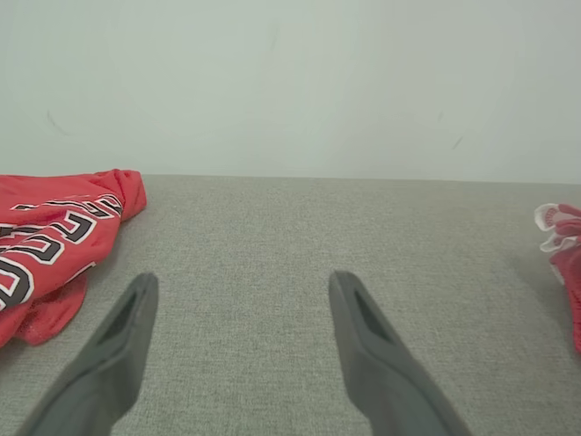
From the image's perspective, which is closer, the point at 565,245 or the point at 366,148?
the point at 565,245

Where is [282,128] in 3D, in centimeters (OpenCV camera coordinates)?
(-1.3, -12.4, 61.9)

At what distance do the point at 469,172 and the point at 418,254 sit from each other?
386 millimetres

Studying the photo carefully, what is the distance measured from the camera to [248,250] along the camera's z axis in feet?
1.046

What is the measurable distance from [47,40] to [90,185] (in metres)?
0.331

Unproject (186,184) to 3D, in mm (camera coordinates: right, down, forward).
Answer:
(-110, -36, 448)

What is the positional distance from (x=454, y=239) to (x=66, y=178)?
325 millimetres

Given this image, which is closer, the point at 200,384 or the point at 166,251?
the point at 200,384

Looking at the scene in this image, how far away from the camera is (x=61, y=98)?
1.902ft

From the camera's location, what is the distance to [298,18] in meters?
0.568

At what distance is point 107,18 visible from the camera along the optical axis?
550 mm

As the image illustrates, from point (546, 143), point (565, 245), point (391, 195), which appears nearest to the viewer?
point (565, 245)

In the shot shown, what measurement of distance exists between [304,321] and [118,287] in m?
0.128

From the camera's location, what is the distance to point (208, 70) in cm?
58.3

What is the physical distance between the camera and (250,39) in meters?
0.572

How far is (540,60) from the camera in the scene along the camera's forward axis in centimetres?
60.8

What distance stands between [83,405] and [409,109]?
2.022 feet

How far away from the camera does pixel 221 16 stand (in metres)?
0.560

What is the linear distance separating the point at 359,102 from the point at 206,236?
1.182ft

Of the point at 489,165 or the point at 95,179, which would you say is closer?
the point at 95,179

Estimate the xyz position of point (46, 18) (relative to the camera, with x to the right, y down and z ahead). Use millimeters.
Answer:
(-316, -259, 542)

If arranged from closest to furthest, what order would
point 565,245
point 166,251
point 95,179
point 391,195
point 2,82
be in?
point 565,245
point 166,251
point 95,179
point 391,195
point 2,82

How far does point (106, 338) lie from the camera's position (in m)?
0.079
